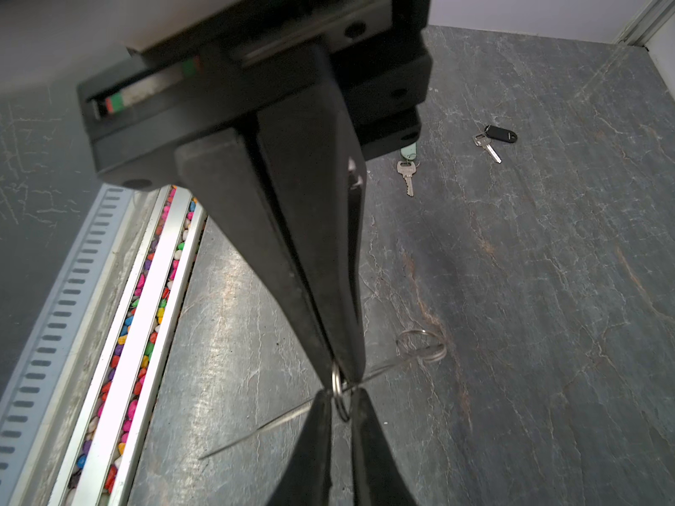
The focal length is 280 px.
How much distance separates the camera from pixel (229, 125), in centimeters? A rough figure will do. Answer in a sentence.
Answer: From the lens, pixel (229, 125) is about 7 centimeters away.
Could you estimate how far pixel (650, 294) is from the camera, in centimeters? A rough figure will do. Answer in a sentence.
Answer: In camera coordinates, pixel (650, 294) has a depth of 33 centimeters.
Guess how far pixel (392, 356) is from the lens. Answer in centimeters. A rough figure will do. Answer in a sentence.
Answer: The distance from the camera to pixel (392, 356) is 29 centimeters.
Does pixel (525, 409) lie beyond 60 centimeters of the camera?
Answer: No.
